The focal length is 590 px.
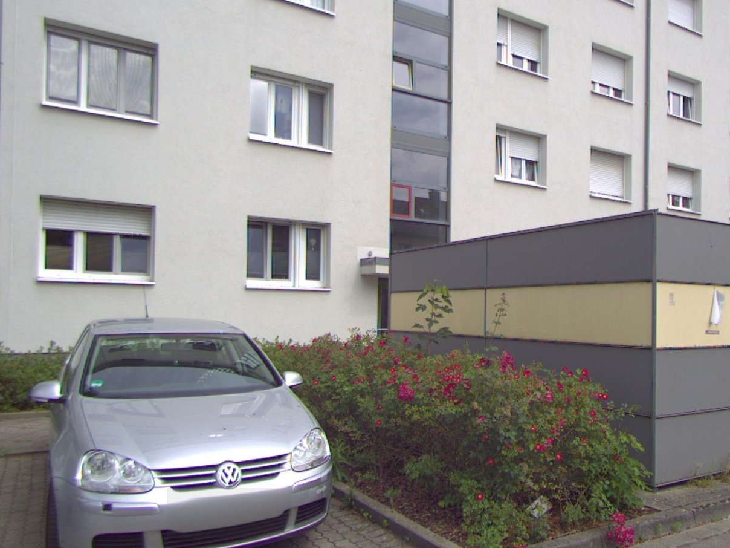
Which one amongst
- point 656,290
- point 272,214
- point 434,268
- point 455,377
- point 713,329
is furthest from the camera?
point 272,214

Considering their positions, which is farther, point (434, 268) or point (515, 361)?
point (434, 268)

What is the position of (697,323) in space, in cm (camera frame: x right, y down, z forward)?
(297, 42, 506)

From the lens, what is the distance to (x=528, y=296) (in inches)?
239

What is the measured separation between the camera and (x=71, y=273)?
10.7m

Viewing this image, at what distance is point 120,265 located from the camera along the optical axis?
11.1 metres

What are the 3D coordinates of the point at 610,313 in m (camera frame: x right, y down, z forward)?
(2.18, 0.33, 5.10)

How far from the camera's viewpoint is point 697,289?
5102 mm

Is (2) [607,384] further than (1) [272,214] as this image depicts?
No

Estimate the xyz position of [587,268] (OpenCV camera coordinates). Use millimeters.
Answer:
(2058, -47, 5354)

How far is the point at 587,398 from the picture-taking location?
207 inches

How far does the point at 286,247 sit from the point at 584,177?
29.7 feet

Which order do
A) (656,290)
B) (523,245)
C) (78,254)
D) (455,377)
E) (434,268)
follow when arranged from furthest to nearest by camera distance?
(78,254)
(434,268)
(523,245)
(656,290)
(455,377)

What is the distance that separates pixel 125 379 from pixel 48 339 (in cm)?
468

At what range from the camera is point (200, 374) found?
5120 mm

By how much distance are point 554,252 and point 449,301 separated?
1.79 meters

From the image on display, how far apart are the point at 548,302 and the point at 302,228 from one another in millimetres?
7686

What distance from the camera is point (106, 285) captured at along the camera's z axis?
1064 cm

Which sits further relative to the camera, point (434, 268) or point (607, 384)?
point (434, 268)

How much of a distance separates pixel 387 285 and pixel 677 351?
452 centimetres

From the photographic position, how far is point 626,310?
4.95m

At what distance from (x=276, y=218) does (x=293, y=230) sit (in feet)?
1.38

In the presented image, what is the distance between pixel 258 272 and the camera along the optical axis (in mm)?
12136
